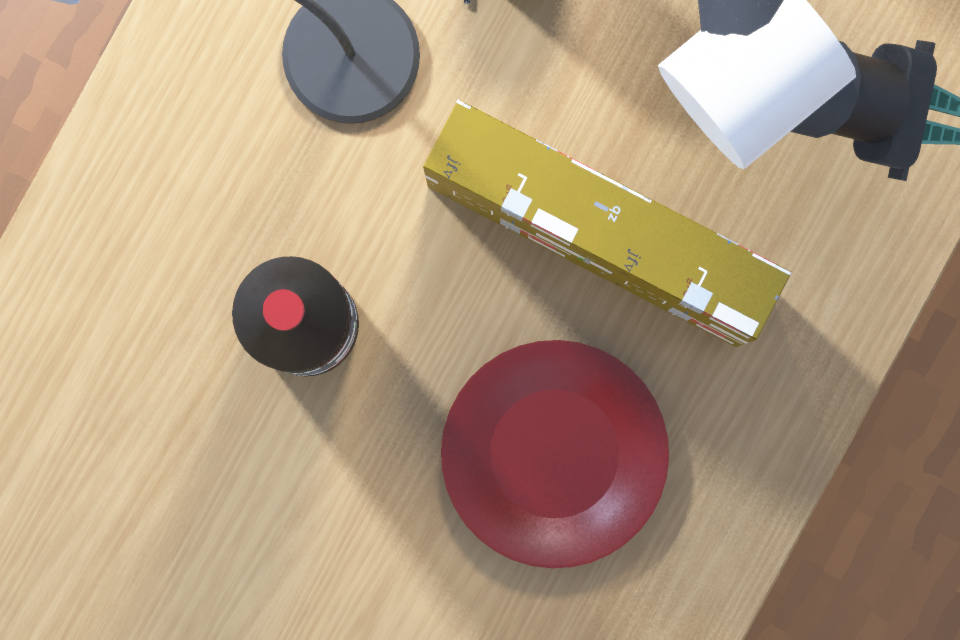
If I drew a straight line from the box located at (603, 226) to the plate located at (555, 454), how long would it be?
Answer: 0.27 metres
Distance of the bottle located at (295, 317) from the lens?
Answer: 2.36 metres
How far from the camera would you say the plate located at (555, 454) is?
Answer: 2.67 metres
